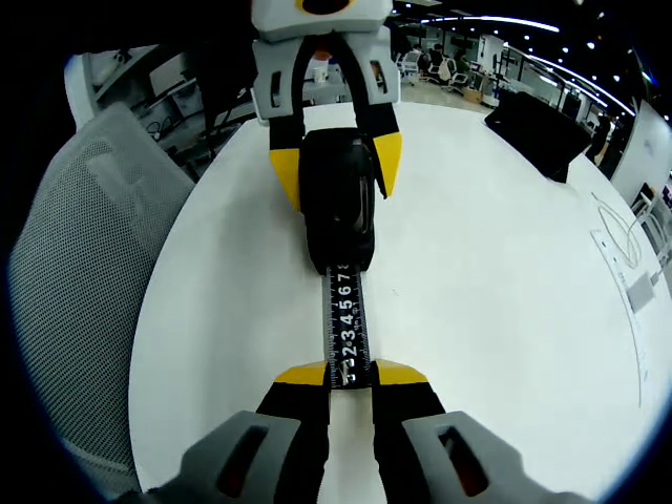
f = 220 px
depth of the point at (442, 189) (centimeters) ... 22
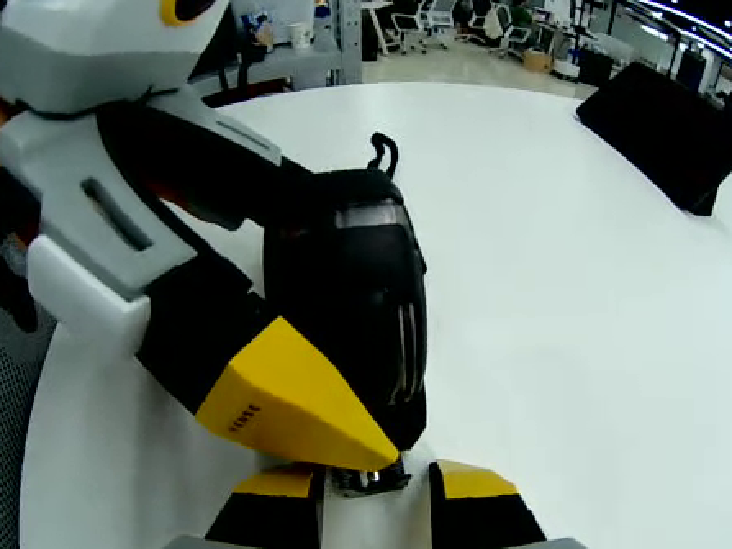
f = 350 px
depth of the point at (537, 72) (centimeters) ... 350
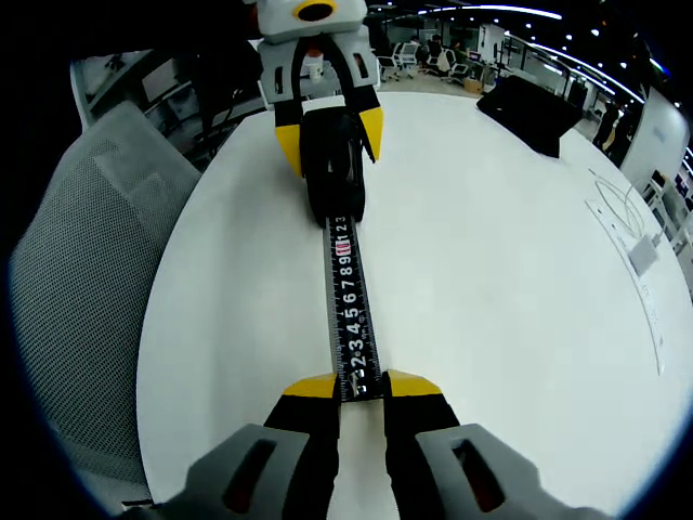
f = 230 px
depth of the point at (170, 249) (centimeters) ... 20
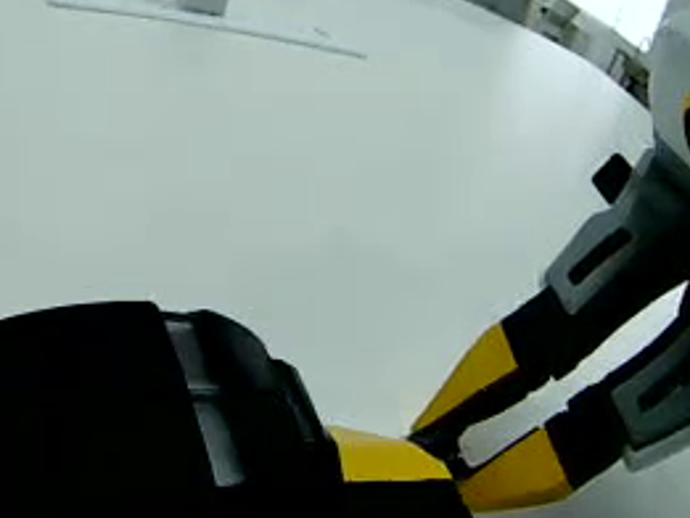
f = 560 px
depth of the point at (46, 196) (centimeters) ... 20
